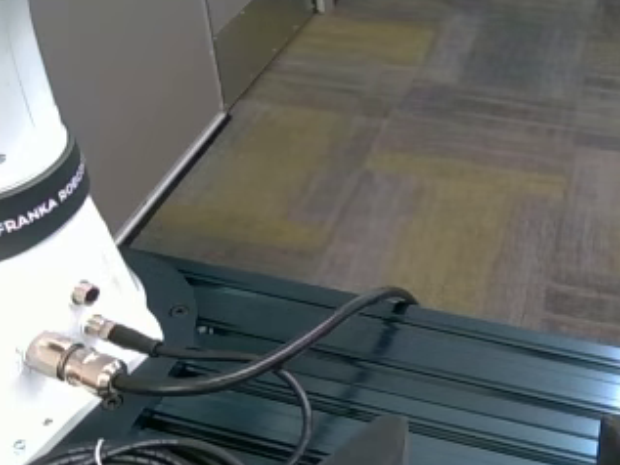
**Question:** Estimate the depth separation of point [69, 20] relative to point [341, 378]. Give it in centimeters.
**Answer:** 119.9

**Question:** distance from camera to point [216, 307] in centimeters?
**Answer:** 59.6

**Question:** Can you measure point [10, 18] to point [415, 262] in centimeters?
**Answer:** 153.9

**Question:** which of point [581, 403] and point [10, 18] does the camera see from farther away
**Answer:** point [581, 403]

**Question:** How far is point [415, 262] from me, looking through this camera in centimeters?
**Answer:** 189.4

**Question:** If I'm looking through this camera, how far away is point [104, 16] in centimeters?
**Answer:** 184.7

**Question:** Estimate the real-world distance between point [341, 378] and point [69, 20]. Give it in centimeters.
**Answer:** 140.8

